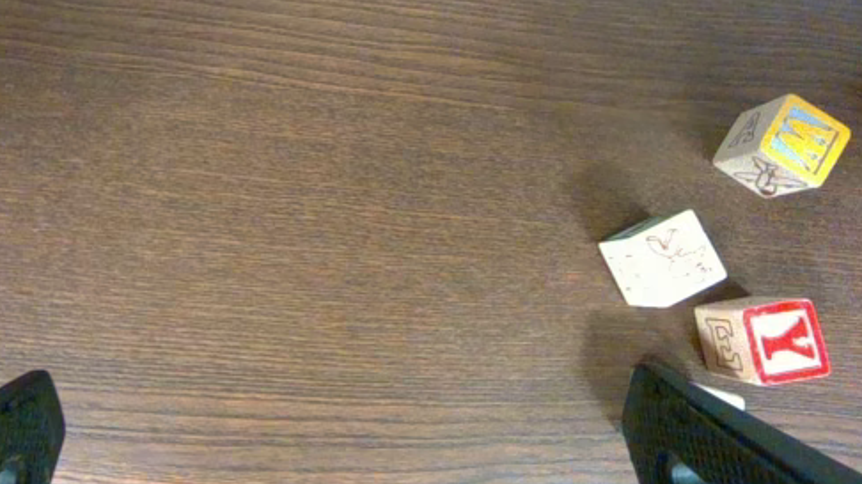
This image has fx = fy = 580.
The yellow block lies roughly 25 centimetres from the fingertips.
